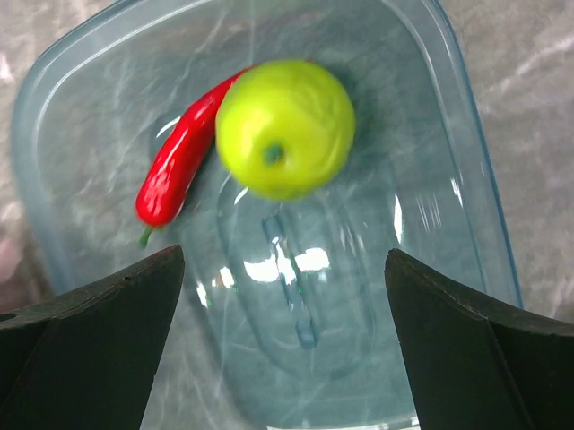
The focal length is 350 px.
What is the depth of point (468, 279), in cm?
24.0
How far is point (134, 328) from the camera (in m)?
0.107
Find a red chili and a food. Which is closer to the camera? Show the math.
Red chili: at (160, 199), depth ≈ 24.0 cm
Food: at (285, 116), depth ≈ 16.7 cm
Compare the depths: 16.7 < 24.0
Closer: food
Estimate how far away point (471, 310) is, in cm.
8.1
